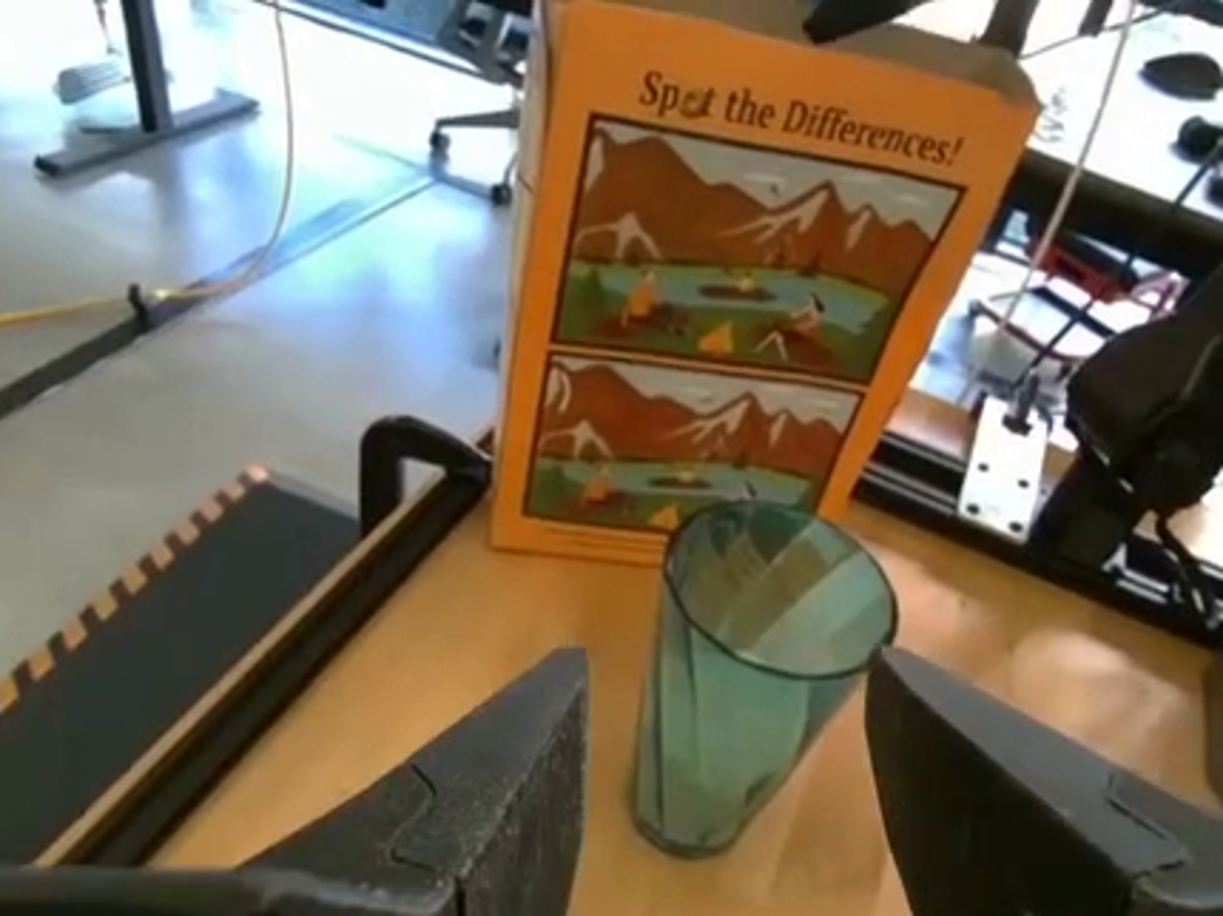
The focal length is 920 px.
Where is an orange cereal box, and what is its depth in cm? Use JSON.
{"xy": [766, 172], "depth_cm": 38.5}
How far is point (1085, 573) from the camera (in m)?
0.617
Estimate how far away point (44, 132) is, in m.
2.569
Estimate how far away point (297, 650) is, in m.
0.456
